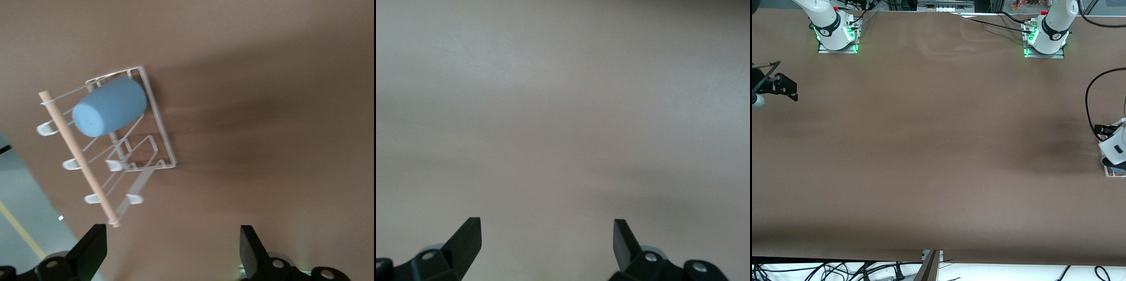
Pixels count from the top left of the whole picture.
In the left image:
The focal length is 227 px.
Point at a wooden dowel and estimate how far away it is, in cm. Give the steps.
Pixel: (79, 158)
Endpoints: (42, 91), (118, 226)
Size in pixels = √((118 - 42)² + (226 - 91)²) = 155 px
Actual size ≈ 25.1 cm
Distance from the camera = focal length · actual size / size in pixels = 227 · 25.1 / 155 = 36.8 cm
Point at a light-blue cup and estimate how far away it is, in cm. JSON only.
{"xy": [112, 108], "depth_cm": 33.8}
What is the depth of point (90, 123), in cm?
32.0
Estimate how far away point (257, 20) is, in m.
0.340
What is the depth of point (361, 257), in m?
0.515
